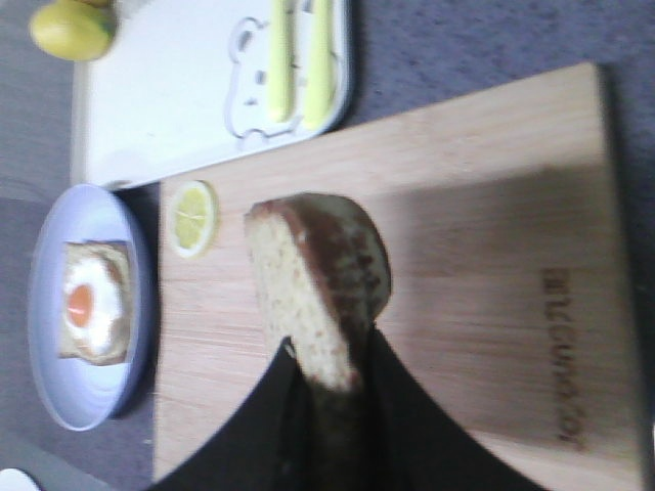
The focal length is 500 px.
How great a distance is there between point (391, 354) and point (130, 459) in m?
0.41

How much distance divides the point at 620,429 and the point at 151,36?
1.580ft

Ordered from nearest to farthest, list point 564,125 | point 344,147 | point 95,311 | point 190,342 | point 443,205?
1. point 564,125
2. point 443,205
3. point 344,147
4. point 190,342
5. point 95,311

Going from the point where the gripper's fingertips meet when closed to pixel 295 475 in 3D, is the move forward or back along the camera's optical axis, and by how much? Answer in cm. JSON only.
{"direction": "back", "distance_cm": 4.2}

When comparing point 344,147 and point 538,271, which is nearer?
point 538,271

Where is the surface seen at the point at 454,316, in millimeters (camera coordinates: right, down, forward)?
(62, 39, 239)

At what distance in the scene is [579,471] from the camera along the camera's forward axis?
19.8 centimetres

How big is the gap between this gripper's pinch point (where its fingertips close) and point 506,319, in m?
0.13

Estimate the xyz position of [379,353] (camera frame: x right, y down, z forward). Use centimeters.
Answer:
(1.1, 2.4, 10.0)

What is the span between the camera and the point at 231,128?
0.39 m

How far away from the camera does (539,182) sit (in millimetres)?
220

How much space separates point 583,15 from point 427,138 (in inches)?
3.42

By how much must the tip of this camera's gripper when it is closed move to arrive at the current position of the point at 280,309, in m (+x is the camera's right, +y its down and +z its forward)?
(-0.013, -0.014, 0.004)

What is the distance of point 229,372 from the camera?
0.34 metres

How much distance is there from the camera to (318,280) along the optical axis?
0.319 feet

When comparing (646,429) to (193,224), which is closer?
(646,429)

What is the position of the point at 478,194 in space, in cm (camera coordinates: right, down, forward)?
(7.3, -1.8, 23.8)

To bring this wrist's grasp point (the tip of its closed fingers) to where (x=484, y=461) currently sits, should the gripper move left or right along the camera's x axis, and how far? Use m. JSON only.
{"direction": "right", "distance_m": 0.018}

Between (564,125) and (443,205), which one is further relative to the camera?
(443,205)

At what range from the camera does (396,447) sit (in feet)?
0.23

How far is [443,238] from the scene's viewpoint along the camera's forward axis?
247 mm

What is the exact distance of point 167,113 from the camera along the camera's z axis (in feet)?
1.49

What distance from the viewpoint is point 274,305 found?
12.6 cm

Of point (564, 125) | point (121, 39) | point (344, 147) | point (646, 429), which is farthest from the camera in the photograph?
point (121, 39)

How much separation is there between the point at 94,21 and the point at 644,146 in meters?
0.51

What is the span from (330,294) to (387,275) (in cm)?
2.6

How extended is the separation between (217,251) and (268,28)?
0.556ft
